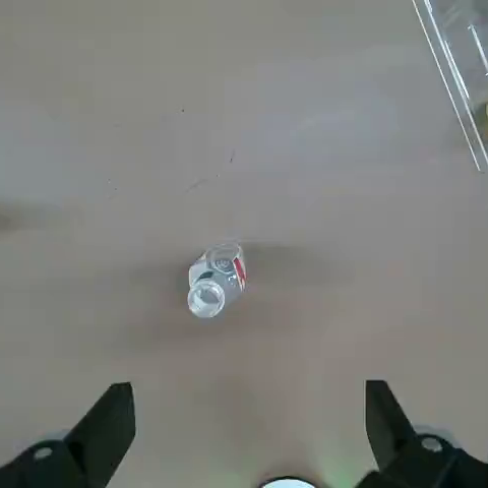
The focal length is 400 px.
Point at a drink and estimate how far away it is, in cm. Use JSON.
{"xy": [218, 275], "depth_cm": 47.6}
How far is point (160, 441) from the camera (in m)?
0.678
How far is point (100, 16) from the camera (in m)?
0.566
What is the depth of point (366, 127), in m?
0.587
